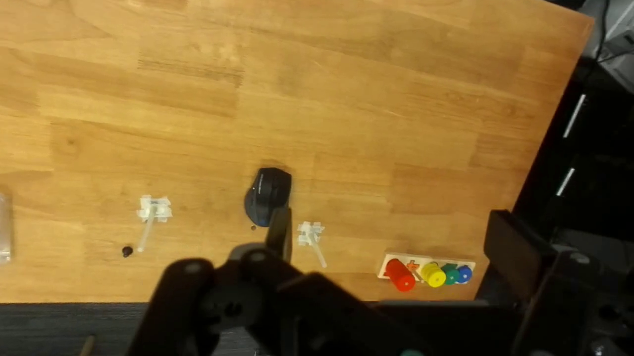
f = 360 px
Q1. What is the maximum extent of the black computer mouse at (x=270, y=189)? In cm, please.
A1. 9.8 centimetres.

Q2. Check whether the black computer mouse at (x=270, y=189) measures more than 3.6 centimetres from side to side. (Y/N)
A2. Y.

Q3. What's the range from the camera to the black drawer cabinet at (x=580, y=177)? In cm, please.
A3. 84.3 centimetres.

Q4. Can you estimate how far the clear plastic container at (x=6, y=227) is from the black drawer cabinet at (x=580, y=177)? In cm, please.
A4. 109.6 centimetres.

